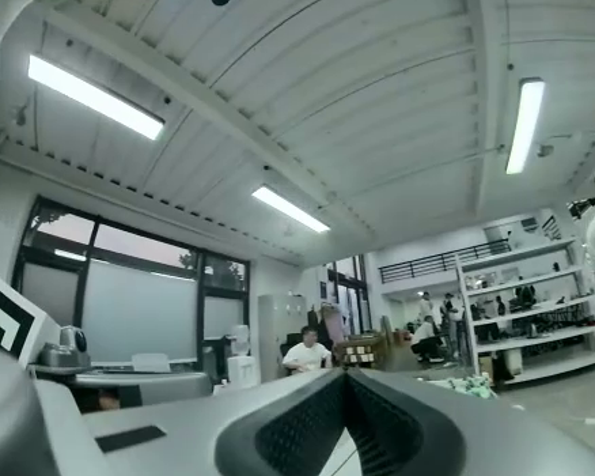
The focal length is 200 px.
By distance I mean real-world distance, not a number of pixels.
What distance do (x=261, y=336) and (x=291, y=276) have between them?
5.113ft

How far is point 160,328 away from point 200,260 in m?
1.234

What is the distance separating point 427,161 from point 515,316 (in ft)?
7.386

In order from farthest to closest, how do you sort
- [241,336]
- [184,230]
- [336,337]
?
[336,337]
[184,230]
[241,336]

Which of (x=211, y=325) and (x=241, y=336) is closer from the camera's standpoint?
(x=241, y=336)

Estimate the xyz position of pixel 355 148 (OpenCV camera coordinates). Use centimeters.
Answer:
(55.3, -92.9, 200.2)

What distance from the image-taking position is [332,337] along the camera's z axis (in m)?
4.209

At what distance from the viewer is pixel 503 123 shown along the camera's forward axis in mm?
1301

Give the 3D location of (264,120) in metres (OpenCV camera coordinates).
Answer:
(-0.321, -1.027, 1.757)

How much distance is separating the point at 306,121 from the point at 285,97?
0.287 metres

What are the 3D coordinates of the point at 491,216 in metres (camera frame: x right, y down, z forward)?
(3.094, -0.479, 2.435)

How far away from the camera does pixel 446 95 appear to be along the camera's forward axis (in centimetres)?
129.7

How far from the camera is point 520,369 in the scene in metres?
1.238

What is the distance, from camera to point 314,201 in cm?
288.7

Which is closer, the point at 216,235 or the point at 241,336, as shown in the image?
the point at 241,336

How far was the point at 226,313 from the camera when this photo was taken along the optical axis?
3.451 meters

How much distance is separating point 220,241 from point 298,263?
186.5 cm

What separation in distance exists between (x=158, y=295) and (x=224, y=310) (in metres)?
1.110

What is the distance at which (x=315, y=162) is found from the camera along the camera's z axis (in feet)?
7.266

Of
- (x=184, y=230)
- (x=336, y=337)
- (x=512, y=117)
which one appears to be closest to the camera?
(x=512, y=117)

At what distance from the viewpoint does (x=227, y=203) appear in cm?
289.2

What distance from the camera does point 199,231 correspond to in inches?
126.39

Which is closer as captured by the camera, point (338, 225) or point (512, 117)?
point (512, 117)
